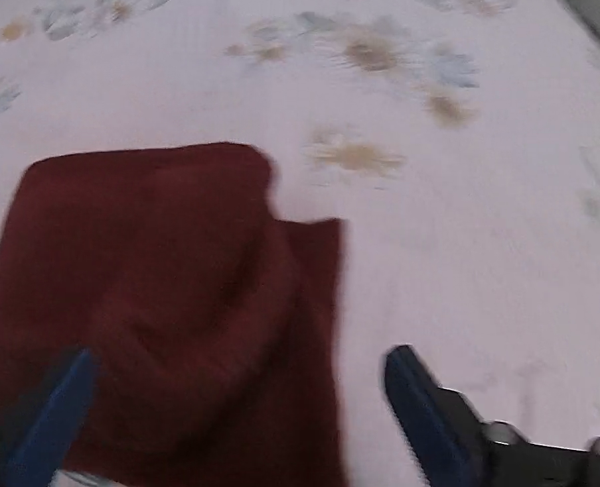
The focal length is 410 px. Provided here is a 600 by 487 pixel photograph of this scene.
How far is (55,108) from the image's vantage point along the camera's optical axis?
387 mm

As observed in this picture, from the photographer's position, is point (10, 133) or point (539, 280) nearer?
point (539, 280)

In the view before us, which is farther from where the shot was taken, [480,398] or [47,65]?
[47,65]

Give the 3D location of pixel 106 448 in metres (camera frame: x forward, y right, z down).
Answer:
(0.229, -0.125, 0.140)

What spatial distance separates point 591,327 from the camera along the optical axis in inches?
11.32

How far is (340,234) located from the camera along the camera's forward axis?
300 millimetres

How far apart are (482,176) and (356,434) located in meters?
0.249

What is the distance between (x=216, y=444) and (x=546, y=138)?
0.433 meters

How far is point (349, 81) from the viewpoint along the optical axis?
40.7cm

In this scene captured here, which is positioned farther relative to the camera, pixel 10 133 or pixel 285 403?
pixel 10 133

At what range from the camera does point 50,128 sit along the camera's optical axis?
372 millimetres

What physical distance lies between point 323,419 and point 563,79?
523 millimetres

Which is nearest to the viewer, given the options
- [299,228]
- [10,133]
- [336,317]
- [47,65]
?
[336,317]

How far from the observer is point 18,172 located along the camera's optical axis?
0.340 metres

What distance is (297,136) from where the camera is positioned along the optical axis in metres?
0.368

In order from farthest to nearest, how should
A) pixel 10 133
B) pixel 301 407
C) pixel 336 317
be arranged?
pixel 10 133
pixel 336 317
pixel 301 407

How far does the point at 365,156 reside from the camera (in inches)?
14.06

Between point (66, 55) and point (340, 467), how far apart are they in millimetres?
558

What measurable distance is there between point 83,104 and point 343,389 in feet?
1.275

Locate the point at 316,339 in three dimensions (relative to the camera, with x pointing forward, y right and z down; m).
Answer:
(0.263, 0.011, 0.063)

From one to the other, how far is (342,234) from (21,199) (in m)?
0.256

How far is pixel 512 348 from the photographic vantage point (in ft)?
0.919

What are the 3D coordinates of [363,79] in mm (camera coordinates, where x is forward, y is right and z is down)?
(411, 71, -174)
